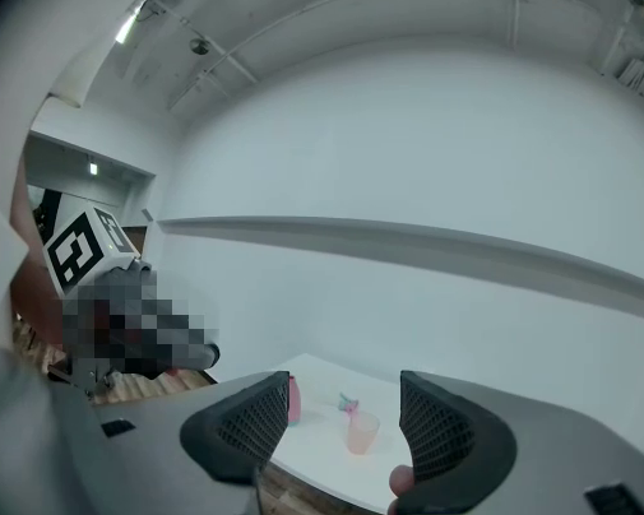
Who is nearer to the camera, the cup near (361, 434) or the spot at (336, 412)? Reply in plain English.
Looking at the cup near (361, 434) and the spot at (336, 412), what sits nearer the lens is the cup near (361, 434).
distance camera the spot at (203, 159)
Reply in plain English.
The distance from the camera to the spot at (203, 159) is 194.4 centimetres.
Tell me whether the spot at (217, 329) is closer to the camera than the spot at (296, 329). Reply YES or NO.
NO
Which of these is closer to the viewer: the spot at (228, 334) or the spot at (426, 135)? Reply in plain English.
Measured from the camera, the closer of the spot at (228, 334) and the spot at (426, 135) is the spot at (426, 135).
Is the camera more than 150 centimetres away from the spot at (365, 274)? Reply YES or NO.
NO
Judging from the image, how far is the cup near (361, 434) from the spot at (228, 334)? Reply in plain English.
A straight line from the cup near (361, 434) to the spot at (228, 334) would be 138.6 centimetres long.
